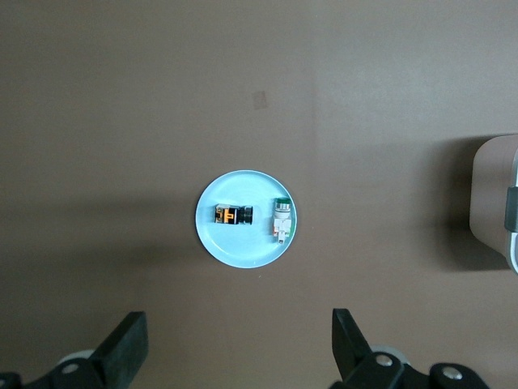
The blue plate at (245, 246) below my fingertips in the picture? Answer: No.
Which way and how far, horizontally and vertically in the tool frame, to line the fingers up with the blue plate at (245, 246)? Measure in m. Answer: Left by 0.021 m, down by 0.070 m.
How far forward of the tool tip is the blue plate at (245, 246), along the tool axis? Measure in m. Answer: Approximately 0.434 m.
